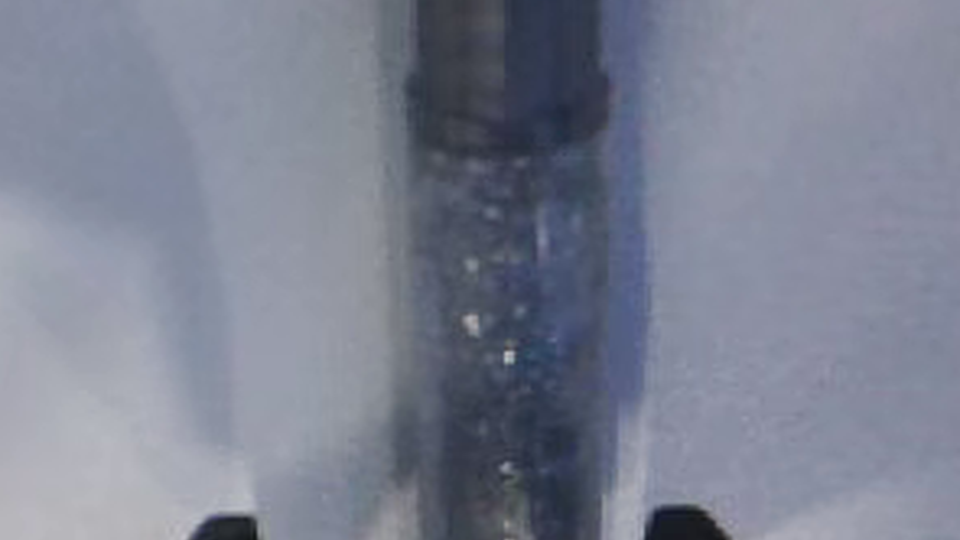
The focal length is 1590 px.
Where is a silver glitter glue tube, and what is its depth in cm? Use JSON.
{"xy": [506, 89], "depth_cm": 10.4}
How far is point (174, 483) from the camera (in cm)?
13.1
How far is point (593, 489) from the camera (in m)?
0.13
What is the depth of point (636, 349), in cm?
12.6
